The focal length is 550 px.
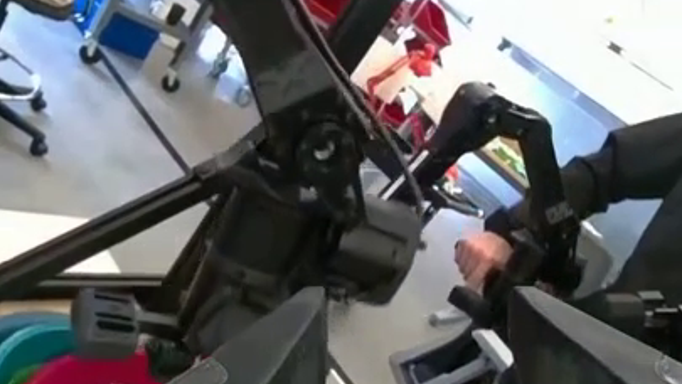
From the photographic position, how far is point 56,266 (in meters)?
0.38

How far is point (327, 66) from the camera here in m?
0.31

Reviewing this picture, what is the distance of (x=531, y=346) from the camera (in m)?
0.09

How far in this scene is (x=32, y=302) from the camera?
0.45m

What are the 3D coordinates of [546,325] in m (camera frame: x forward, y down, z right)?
(0.085, 0.022, 0.033)

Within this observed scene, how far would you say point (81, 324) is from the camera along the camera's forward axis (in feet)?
1.08

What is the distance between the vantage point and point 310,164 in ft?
1.08

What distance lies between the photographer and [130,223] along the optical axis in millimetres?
406

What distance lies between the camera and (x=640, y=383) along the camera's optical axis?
0.06 m

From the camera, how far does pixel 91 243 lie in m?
0.39
